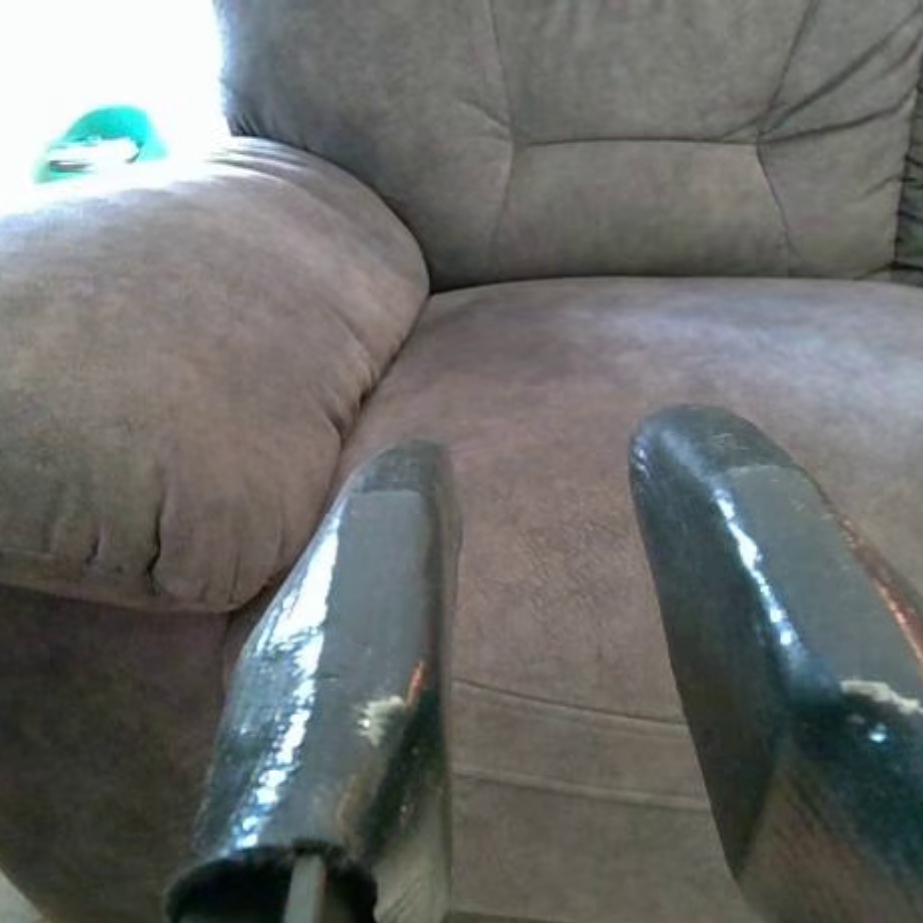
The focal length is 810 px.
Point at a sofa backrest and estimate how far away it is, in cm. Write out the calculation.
Pixel: (544, 139)
Edge pixels: (295, 144), (907, 144)
Span in pixels = 907 − 295 = 612 px
Physical span ≈ 58.2 cm
Depth = focal length × physical span ÷ span in pixels = 810 × 58.2 ÷ 612 = 77.0 cm
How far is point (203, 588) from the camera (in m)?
0.34
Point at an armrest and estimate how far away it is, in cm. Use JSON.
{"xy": [89, 392], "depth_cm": 32.2}
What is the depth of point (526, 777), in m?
0.37
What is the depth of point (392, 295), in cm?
64.2
